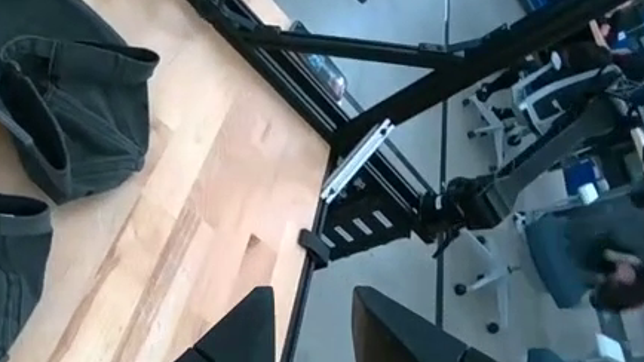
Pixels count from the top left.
1. If the left and right halves of the photo were swapped, would the dark hat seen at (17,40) end up in the right half?
[1] yes
[2] no
1
2. With sorted(objs, key=lambda o: -o.x), would the dark hat appear before or after a detection at the image's centre column?
[1] after
[2] before
1
